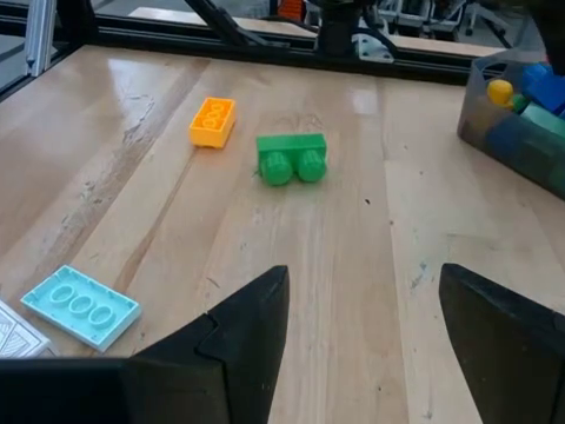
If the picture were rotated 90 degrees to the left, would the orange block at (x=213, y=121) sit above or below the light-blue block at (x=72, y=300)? above
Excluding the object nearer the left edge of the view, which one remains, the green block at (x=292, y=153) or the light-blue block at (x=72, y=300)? the green block
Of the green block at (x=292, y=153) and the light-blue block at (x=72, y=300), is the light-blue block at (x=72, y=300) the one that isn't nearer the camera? no
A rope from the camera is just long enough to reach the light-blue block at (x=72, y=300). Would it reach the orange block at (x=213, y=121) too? no
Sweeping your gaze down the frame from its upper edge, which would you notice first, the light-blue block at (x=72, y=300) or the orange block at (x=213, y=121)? the orange block
